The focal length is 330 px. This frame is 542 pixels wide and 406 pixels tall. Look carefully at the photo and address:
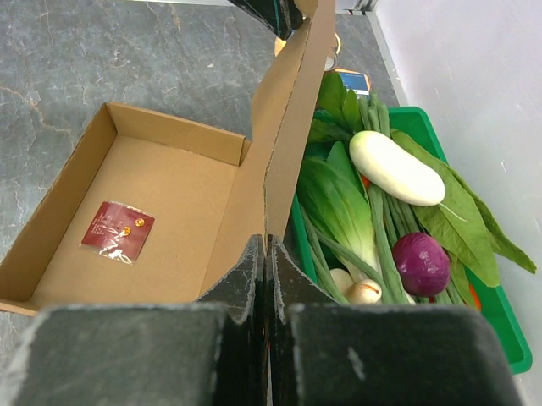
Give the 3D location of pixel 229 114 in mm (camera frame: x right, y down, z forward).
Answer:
(-63, -139, 517)

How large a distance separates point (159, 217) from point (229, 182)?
0.103 metres

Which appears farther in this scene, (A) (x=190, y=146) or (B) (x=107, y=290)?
(A) (x=190, y=146)

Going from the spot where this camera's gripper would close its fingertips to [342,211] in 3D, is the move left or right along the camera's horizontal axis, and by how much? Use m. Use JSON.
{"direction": "right", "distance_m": 0.090}

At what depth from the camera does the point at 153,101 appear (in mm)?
503

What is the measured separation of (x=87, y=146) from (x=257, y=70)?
306 mm

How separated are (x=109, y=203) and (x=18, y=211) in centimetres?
11.0

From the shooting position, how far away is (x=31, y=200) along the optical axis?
413 mm

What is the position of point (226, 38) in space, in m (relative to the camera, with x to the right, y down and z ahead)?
(-0.076, -0.292, 0.582)

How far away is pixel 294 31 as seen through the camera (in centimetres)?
31.1

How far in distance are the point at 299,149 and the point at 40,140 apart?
42.4cm

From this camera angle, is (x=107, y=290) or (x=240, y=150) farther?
(x=240, y=150)

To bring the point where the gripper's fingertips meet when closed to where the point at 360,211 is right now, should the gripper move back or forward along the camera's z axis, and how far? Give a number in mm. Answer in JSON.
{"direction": "forward", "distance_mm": 248}

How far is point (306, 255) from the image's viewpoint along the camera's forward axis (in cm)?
37.9

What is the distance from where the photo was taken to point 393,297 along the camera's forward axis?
1.159ft

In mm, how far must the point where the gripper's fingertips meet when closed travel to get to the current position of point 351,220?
269

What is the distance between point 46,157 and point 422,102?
591 mm

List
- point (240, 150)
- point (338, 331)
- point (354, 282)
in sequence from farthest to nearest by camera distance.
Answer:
point (240, 150), point (354, 282), point (338, 331)

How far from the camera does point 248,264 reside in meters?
0.108

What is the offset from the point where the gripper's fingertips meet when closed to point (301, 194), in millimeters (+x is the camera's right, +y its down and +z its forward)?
(44, -30, 279)

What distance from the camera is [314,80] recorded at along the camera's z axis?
20.5cm

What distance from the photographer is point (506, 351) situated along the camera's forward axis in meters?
0.390

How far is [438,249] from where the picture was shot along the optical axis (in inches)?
14.96

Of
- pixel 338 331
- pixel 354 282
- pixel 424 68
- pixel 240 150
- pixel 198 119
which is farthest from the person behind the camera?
pixel 424 68

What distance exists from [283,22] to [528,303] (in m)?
0.434

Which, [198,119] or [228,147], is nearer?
[228,147]

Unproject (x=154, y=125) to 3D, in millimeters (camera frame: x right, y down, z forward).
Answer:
(-149, -101, 428)
